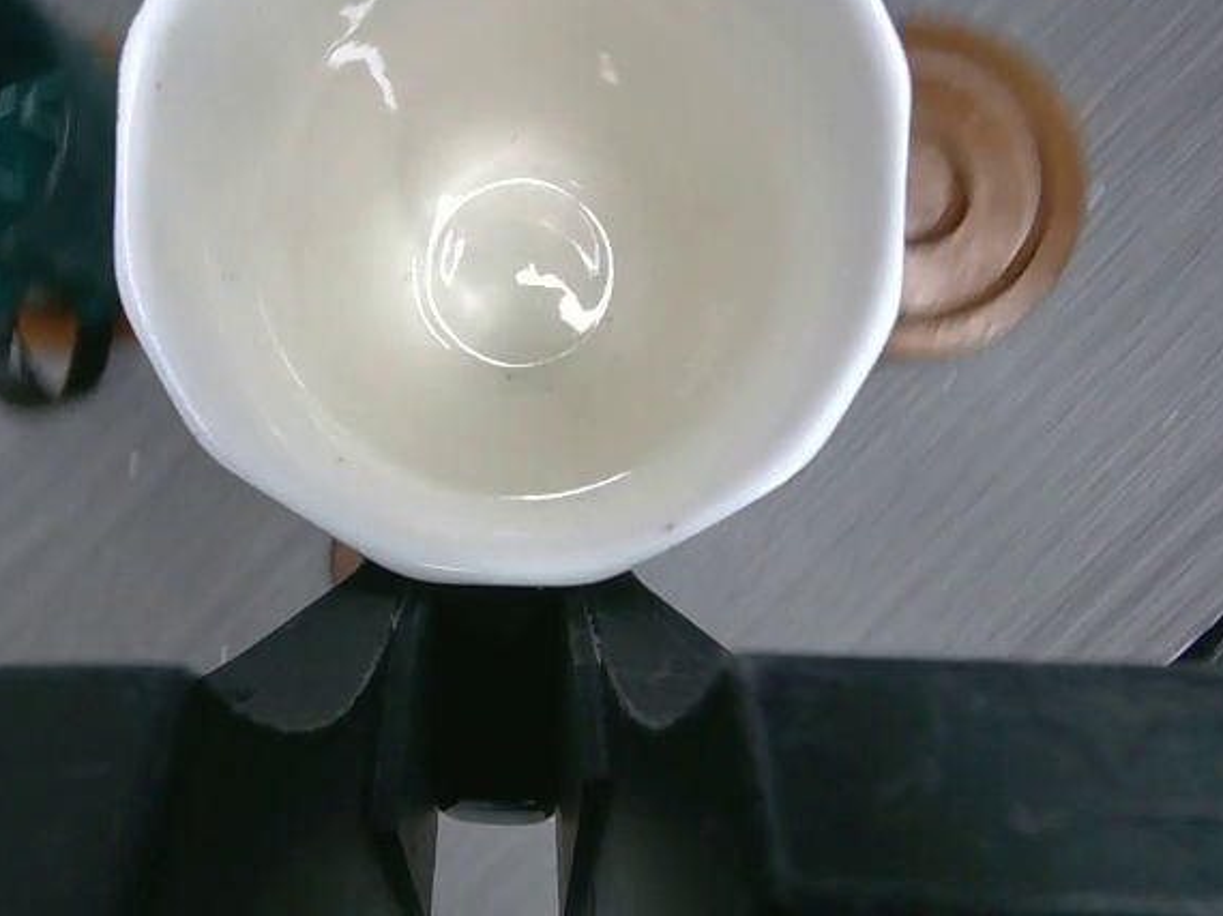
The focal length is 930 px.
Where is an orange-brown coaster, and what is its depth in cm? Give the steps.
Location: (994, 138)
Endpoints: (984, 343), (997, 41)
Apparent size = √((997 - 984)² + (343 - 41)²) = 302 px
Physical size ≈ 9.7 cm
Depth = focal length · physical size / apparent size = 930 · 9.7 / 302 = 29.9 cm
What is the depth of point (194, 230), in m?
0.098
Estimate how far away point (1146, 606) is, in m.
0.302
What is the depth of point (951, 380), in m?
0.305
